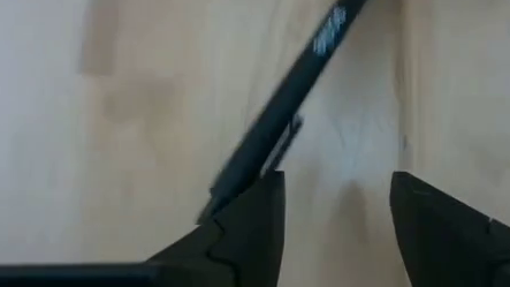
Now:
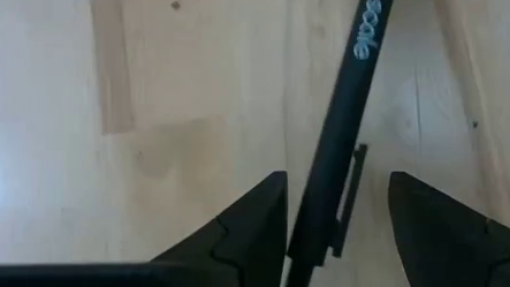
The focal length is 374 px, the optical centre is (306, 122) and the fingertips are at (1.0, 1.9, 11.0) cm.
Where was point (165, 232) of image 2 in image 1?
[116, 185]
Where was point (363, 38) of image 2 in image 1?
[324, 36]
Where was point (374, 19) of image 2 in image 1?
[337, 23]
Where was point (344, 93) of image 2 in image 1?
[297, 79]
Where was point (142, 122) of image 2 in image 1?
[118, 70]
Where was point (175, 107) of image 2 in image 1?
[152, 65]
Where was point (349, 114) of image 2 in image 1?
[296, 94]
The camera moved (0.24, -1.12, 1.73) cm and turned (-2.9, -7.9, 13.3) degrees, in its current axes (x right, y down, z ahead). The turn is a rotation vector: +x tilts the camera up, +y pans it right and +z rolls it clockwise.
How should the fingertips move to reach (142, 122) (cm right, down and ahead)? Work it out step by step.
Match in image 1: (118, 70)
Lens distortion: small
Corrected for the turn = (118, 70) rotated by (2.9, 7.9, -13.3) degrees = (169, 91)
Parallax in y = 91 - 122 = -31 px
Pixels from centre = 91 - 122 = -31 px
Depth = (focal length * move down - pixels from centre * move ahead) / parallax = (374 * (-1.12) - (-31) * 1.73) / (-31) = (-418.88 - (-53.63)) / (-31) = -365.25 / (-31) = 11.8 cm
Right of the camera = (x - centre x) * depth / focal length = (142 - 306) * 11.8 / 374 = -5.2 cm
Down from the camera = (y - centre y) * depth / focal length = (122 - 122) * 11.8 / 374 = 0.0 cm
From the fingertips = (right, down, depth) - fingertips = (-5.2, 0.0, 11.8) - (1.0, 1.9, 11.0) = (-6.2, -1.9, 0.8) cm
Between the fingers? no
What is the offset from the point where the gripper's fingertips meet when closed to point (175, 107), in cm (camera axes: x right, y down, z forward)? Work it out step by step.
Match in image 1: (152, 65)
Lens distortion: small
Corrected for the turn = (152, 65) rotated by (2.9, 7.9, -13.3) degrees = (198, 79)
Parallax in y = 79 - 107 = -28 px
Pixels from centre = 79 - 122 = -43 px
Depth = (focal length * move down - pixels from centre * move ahead) / parallax = (374 * (-1.12) - (-43) * 1.73) / (-28) = (-418.88 - (-74.39)) / (-28) = -344.49 / (-28) = 12.3 cm
Right of the camera = (x - centre x) * depth / focal length = (175 - 306) * 12.3 / 374 = -4.3 cm
Down from the camera = (y - centre y) * depth / focal length = (107 - 122) * 12.3 / 374 = -0.5 cm
From the fingertips = (right, down, depth) - fingertips = (-4.3, -0.5, 12.3) - (1.0, 1.9, 11.0) = (-5.3, -2.4, 1.3) cm
Between the fingers? no
